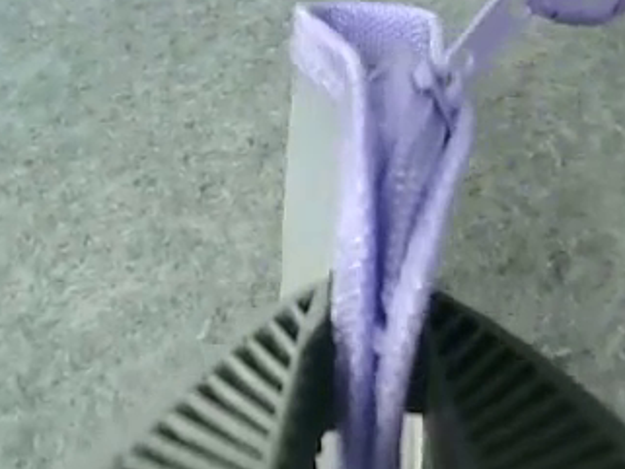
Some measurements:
From this vantage point, how far off is the surface at (616, 158)? No need to be exact.
About 36 centimeters.
Find the distance between the surface at (553, 63) and the camera. No need to be exact.
About 39 centimeters.
Which is at less depth: the surface at (8, 446) or the surface at (47, 135)?
The surface at (8, 446).
does the surface at (226, 304) sit closer to the lens than the surface at (88, 12) does
True or false?
True.
What is the distance between the surface at (182, 125) and the surface at (8, 446), measured point to point? No need to be exact.
About 15 centimeters.
Please estimate how far the surface at (553, 63) lies from the surface at (616, 158). No need to be exact.
About 6 centimeters.
Need depth of the surface at (182, 125) from the camera. No need to be exact.
About 42 centimeters.
